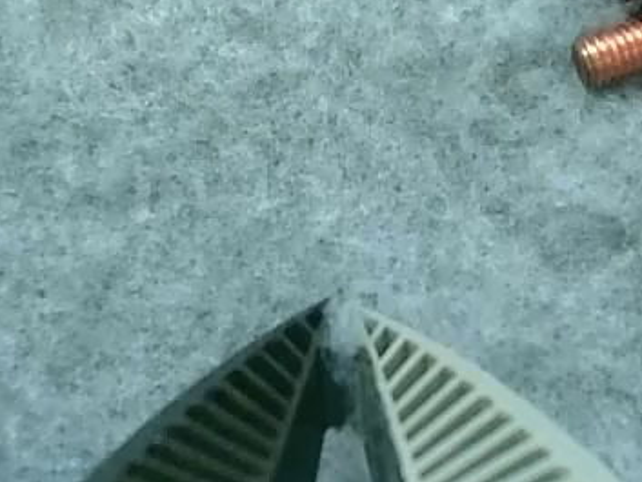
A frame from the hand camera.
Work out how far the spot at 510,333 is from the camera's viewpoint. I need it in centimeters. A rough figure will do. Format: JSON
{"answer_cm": 13}
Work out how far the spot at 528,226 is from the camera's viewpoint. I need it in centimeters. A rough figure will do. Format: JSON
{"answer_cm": 13}
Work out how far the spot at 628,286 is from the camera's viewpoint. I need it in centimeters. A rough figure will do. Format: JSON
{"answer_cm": 13}
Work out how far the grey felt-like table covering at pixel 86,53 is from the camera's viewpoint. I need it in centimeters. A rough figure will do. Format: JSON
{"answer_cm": 15}
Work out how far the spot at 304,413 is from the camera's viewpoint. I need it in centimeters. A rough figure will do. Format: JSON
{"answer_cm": 11}
